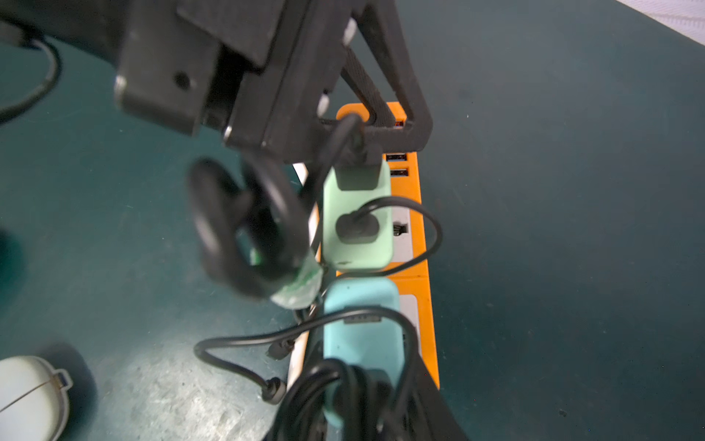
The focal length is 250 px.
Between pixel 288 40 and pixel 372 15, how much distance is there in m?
0.031

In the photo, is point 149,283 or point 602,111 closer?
point 149,283

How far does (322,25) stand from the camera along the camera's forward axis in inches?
2.55

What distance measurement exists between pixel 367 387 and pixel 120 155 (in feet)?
0.798

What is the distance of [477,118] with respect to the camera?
202 millimetres

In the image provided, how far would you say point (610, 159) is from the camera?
0.192 m

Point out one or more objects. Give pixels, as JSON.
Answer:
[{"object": "teal adapter", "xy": [360, 300]}, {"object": "mint-green adapter", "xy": [343, 252]}, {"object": "black plug", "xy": [358, 173]}]

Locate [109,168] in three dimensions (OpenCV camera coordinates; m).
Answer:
(-0.193, -0.033, 0.190)

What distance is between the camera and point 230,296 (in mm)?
164

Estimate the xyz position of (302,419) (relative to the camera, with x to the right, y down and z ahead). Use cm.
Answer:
(-1.5, 5.0, 6.5)

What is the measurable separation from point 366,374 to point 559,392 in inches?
5.92

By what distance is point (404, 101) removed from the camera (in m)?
0.090

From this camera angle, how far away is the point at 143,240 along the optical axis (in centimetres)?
17.4

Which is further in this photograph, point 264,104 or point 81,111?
point 81,111

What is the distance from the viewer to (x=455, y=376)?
14.9cm

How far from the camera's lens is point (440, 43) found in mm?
224

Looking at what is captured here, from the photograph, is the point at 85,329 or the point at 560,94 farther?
the point at 560,94

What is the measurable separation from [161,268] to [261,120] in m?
0.162
